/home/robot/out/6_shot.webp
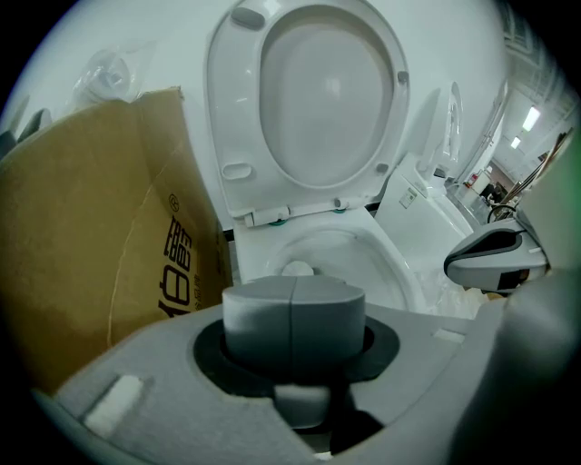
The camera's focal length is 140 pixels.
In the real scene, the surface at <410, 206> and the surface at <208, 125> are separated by 32.9 inches, point to point.
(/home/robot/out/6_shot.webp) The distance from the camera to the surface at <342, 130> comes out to 7.6 inches.
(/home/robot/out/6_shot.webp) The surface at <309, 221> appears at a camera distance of 12.3 inches.
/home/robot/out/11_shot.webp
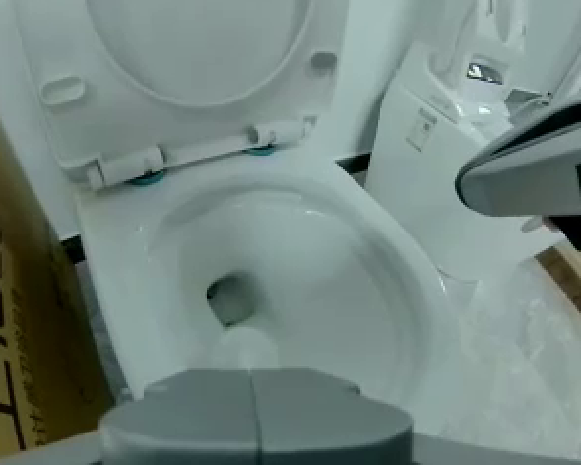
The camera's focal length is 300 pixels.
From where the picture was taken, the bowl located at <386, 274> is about 14.7 inches away.
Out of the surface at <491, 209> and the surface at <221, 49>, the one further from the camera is the surface at <221, 49>.
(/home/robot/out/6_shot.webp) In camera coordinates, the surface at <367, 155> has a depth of 9.3 inches.
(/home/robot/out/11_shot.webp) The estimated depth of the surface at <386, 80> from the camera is 33.9 inches.
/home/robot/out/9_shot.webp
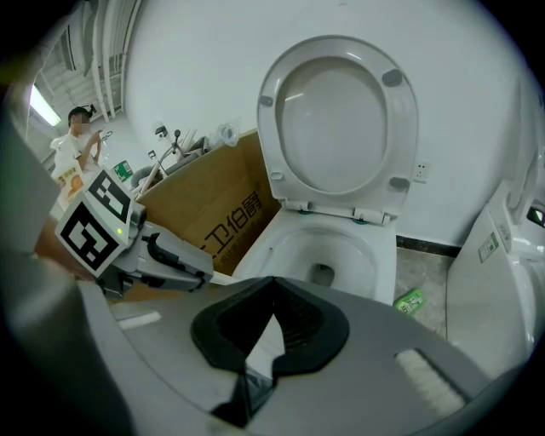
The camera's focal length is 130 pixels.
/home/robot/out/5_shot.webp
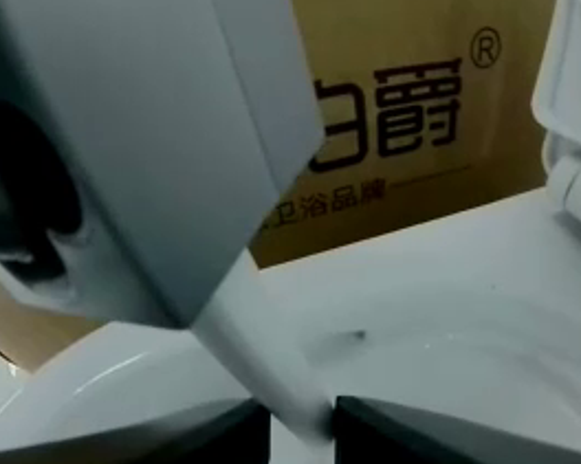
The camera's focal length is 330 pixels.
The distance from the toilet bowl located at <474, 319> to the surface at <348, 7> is 8.3 inches.
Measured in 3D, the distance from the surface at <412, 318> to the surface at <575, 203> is 4.3 inches.
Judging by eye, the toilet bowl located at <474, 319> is 6.4 inches from the camera.
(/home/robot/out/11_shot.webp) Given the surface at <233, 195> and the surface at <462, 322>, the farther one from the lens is the surface at <462, 322>.
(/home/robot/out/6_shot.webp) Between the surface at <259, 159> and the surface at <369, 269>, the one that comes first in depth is the surface at <259, 159>.
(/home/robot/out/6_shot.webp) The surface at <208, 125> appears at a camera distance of 4.8 inches.
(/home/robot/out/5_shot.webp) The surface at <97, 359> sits 6.3 inches from the camera.
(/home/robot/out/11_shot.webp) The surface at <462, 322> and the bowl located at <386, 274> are 24.0 inches apart.
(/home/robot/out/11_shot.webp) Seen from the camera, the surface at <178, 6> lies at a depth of 9.5 inches.
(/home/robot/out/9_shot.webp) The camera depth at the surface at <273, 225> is 15.9 inches.
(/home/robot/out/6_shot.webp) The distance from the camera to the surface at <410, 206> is 22.2 inches.
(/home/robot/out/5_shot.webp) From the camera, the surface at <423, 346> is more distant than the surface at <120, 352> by 1.0 inches.
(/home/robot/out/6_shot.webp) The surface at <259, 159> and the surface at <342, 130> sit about 5.8 inches from each other.
